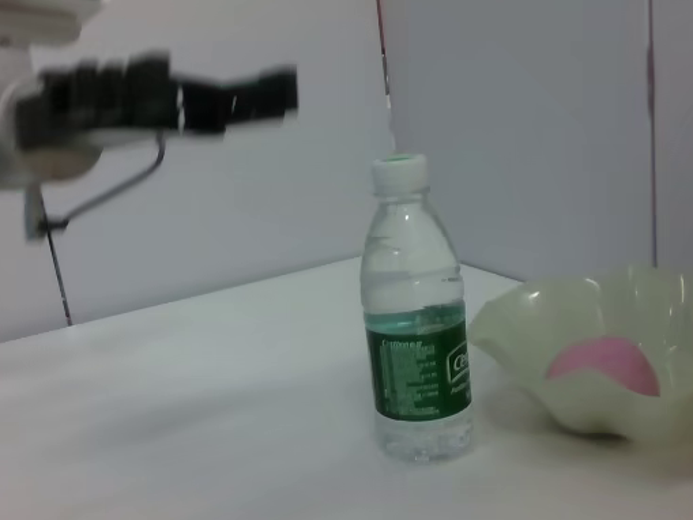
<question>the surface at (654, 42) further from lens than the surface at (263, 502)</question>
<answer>Yes</answer>
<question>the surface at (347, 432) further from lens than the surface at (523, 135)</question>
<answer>No</answer>
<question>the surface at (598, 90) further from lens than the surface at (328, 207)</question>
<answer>No</answer>
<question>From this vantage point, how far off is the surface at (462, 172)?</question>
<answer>34.2 inches from the camera.</answer>
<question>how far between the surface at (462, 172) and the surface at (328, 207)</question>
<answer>About 6.9 inches.</answer>
